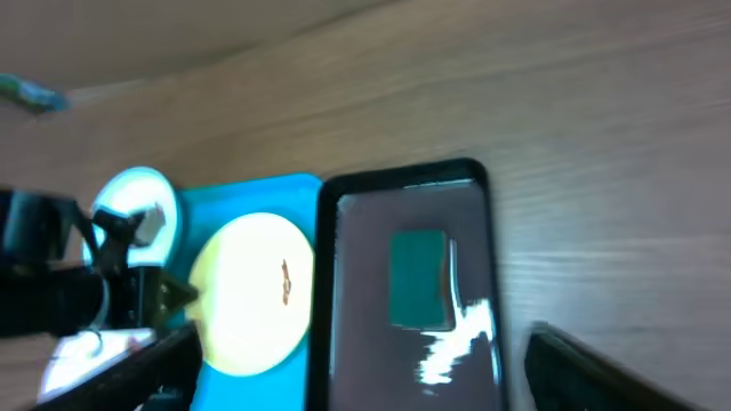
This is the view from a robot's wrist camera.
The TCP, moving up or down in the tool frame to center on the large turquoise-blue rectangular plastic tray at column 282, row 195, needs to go 12 cm down.
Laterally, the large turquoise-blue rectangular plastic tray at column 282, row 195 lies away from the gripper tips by 11 cm left.
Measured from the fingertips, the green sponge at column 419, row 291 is 26 cm away.
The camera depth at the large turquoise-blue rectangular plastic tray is 49 cm.
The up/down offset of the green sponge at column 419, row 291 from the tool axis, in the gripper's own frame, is 15 cm down.
